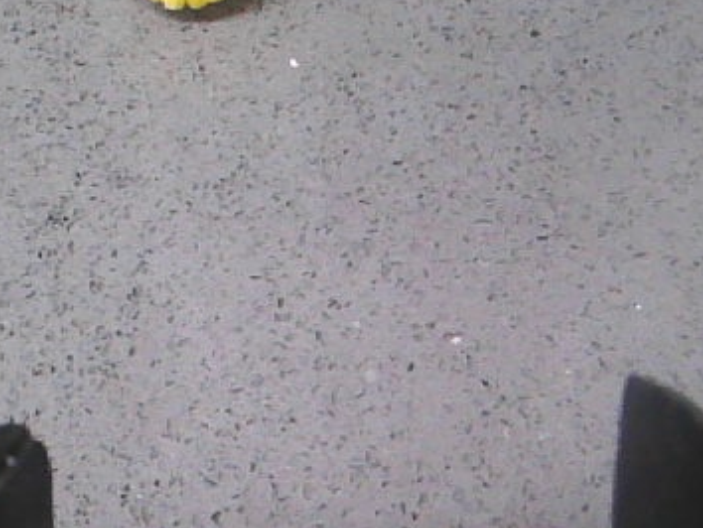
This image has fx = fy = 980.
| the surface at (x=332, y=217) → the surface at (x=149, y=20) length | 4 inches |
